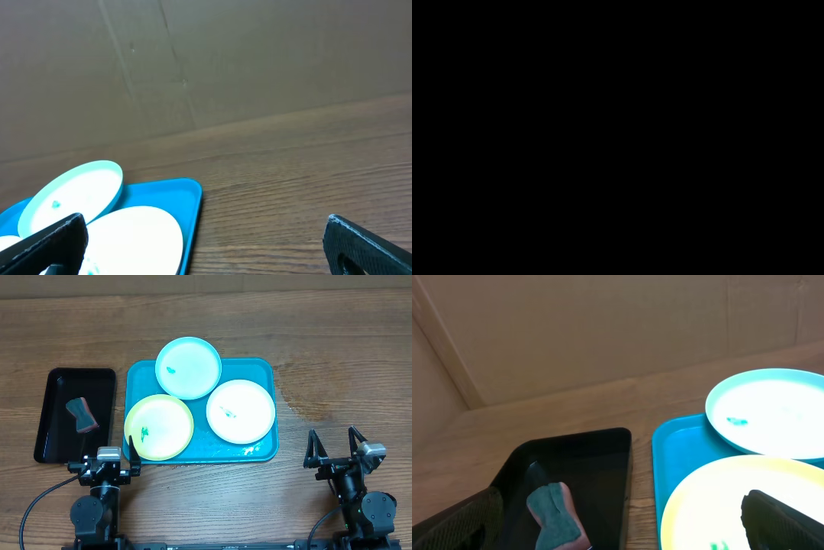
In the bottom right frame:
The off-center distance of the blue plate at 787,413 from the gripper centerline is 228mm to the right.
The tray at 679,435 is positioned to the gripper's right.
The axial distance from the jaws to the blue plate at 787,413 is 237mm.
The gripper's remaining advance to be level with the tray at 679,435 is 252mm.
